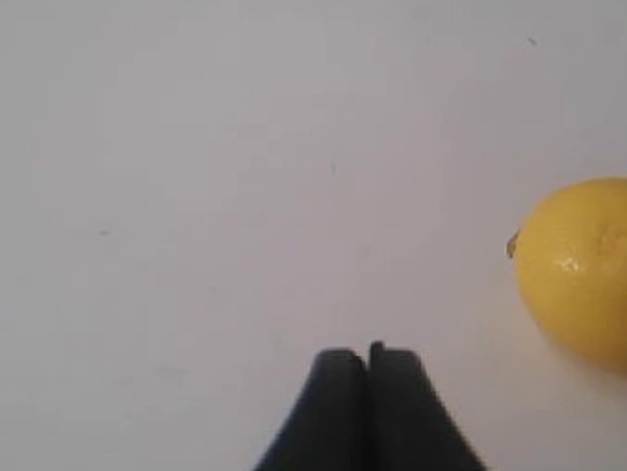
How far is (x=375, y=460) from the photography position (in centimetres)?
9.1

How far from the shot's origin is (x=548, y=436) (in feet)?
0.836

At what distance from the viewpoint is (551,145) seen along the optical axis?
34.5 cm

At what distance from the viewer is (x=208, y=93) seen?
14.86 inches

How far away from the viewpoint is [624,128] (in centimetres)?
35.1

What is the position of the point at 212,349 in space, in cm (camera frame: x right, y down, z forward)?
(-3.0, 3.4, 28.1)

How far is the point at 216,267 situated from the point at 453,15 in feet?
0.608

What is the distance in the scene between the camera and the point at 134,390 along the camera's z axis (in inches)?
10.68

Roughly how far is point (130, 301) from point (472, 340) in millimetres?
108

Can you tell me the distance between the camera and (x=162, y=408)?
266 millimetres

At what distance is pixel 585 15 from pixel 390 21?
0.090m

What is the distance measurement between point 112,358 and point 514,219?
14.2 centimetres

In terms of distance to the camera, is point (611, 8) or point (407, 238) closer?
point (407, 238)

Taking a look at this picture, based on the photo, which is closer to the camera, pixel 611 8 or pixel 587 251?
pixel 587 251

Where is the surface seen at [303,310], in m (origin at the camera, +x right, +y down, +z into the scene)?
(-0.003, 0.024, 0.291)

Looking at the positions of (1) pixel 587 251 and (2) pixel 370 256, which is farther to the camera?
(2) pixel 370 256

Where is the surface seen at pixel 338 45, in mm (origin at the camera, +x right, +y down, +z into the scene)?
(11, -85, 401)

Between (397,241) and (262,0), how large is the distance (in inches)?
6.86

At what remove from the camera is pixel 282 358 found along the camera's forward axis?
0.278 metres

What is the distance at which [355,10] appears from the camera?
421mm

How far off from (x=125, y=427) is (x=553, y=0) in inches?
11.15

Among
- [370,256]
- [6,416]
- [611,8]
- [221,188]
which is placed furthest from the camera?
[611,8]

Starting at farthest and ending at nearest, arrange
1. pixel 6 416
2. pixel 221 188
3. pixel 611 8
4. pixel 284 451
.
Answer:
1. pixel 611 8
2. pixel 221 188
3. pixel 6 416
4. pixel 284 451
